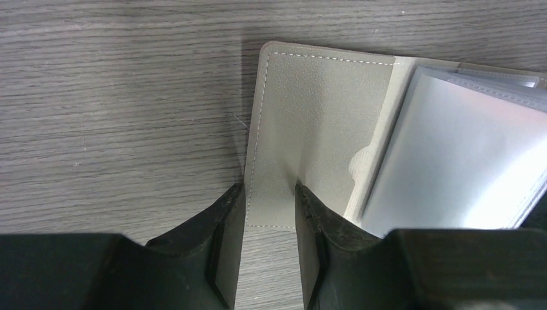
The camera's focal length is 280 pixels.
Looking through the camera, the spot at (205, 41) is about 4.4 inches away.
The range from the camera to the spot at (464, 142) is 4.6 inches.
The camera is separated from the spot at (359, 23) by 4.7 inches.
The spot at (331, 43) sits 4.8 inches from the camera.
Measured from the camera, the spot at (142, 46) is 4.3 inches away.
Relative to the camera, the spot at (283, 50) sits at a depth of 4.7 inches.
